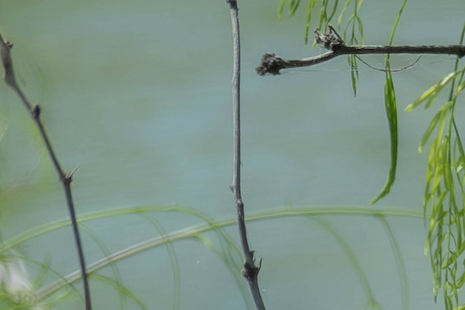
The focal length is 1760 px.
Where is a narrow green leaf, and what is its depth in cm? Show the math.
Position in the image: (391, 134)
Endpoints: (386, 195), (389, 68)
Size in the image = √((389 − 386)² + (195 − 68)²) = 127 px
Actual size ≈ 5.0 cm
Depth = focal length × actual size / size in the image = 1760 × 5.0 / 127 = 69.3 cm
